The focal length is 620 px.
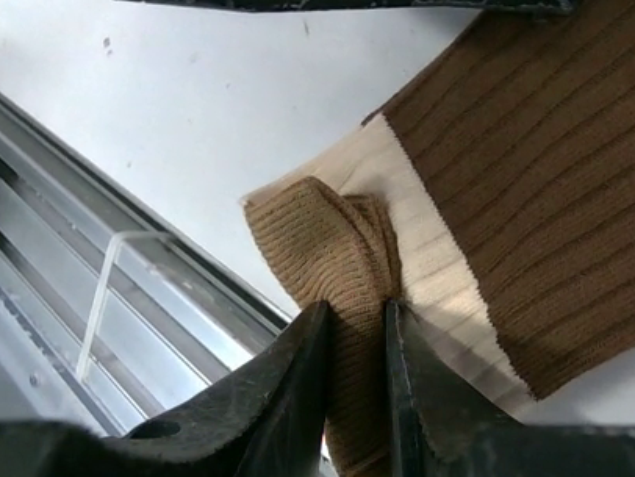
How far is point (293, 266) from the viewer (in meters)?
0.15

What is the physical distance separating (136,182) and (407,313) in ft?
0.43

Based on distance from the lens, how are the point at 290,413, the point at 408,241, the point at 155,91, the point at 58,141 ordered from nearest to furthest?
the point at 290,413, the point at 408,241, the point at 155,91, the point at 58,141

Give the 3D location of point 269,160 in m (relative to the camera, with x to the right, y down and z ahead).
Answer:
(-0.014, -0.023, 0.184)

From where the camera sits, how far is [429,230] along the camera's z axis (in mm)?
139

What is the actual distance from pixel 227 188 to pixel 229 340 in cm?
4.7

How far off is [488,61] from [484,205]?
0.03 meters

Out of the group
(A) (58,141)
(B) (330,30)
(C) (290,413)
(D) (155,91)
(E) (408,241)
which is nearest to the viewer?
(C) (290,413)

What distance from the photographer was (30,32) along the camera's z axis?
286 mm

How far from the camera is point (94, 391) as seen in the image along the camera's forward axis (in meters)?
0.24

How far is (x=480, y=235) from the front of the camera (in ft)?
0.43

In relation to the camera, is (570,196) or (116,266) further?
(116,266)

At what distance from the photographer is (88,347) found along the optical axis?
0.24m

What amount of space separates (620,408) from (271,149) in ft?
0.38

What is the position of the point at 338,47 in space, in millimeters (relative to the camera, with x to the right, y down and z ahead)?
(6, -52, 168)

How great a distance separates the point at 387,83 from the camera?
0.514 ft

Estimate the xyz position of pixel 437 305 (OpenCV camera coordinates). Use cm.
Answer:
(2.7, 1.5, 13.8)

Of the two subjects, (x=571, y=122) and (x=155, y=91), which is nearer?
(x=571, y=122)

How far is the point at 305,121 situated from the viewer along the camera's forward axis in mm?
175

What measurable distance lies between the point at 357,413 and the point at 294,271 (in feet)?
0.12

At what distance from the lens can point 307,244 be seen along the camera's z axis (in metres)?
0.14

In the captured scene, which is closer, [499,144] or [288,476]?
[288,476]

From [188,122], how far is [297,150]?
5.1 centimetres
